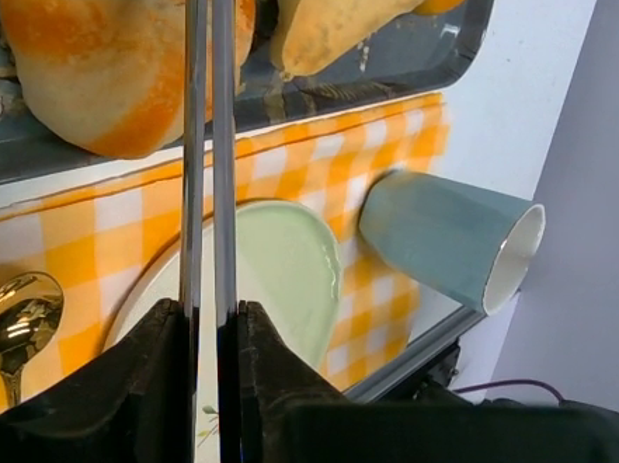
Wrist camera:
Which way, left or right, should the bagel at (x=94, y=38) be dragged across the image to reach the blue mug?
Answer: Right
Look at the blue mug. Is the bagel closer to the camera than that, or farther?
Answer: Closer
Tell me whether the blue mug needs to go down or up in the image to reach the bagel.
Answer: Up
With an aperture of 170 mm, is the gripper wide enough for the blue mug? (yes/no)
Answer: Yes
